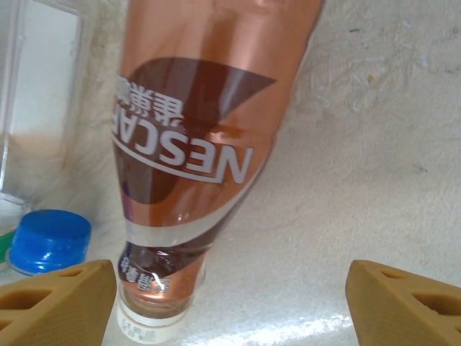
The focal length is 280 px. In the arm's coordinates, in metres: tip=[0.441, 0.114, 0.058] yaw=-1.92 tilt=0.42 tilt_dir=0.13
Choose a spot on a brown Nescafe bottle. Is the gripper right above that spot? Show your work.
Brown Nescafe bottle: at (194, 137)
Going straight down, the gripper lands at: (249, 232)
Error right in the picture ≈ -0.007 m
Error up in the picture ≈ 0.045 m
Picture right, in the arm's axes = (cos(yaw), sin(yaw)) = (cos(-1.92), sin(-1.92)) = (-0.342, -0.940)
Picture up, in the arm's axes = (-sin(yaw), cos(yaw)) = (0.940, -0.342)
Move = error right · picture right + error up · picture up = -0.007 · (-0.342, -0.940) + 0.045 · (0.940, -0.342) = (0.045, -0.009) m
New position = tip + move = (0.441, 0.114) + (0.045, -0.009) = (0.486, 0.105) m
Distance to move = √(0.045² + (-0.009)²) = 0.046 m
Lined up (within 0.02 m)? 0.046 ≥ 0.02, so no
